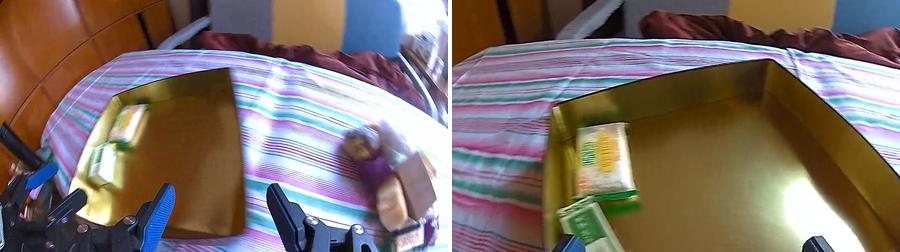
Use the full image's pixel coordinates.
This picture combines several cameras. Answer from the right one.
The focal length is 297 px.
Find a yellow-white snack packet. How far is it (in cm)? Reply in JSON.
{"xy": [603, 160], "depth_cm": 27.5}
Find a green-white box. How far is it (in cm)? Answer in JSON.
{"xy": [599, 248], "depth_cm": 19.3}
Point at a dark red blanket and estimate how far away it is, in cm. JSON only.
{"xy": [815, 39], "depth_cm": 51.3}
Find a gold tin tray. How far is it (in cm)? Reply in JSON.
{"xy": [848, 154], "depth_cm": 27.0}
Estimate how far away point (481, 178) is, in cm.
28.5
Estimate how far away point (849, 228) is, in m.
0.24
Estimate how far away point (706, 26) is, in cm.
60.2
